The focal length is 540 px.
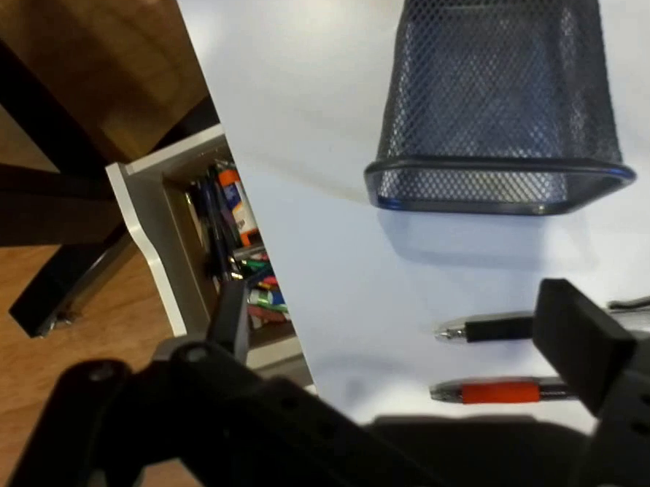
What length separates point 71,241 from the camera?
862 millimetres

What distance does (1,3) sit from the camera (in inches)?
43.86

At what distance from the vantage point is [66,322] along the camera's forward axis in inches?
45.24

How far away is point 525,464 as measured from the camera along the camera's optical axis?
88 mm

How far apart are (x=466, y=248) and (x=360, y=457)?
228mm

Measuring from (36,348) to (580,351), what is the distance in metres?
1.30

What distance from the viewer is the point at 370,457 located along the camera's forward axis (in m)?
0.08

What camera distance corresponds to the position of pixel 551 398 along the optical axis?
0.29 m

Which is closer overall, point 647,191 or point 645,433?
point 645,433

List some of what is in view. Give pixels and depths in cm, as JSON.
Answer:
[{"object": "red pen", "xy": [501, 392], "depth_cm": 28.7}, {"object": "black pen", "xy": [495, 327], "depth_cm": 28.5}]

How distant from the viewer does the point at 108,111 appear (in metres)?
1.12

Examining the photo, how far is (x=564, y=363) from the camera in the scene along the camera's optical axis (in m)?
0.15

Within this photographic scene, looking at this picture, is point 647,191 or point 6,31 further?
point 6,31

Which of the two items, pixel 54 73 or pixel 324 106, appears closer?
pixel 324 106

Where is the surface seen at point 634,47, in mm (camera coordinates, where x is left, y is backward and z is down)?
(-155, -280, -99)

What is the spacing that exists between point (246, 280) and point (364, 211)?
1.271 feet

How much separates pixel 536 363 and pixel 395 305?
0.08 meters

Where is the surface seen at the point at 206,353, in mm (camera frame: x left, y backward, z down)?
(26, -114, 24)
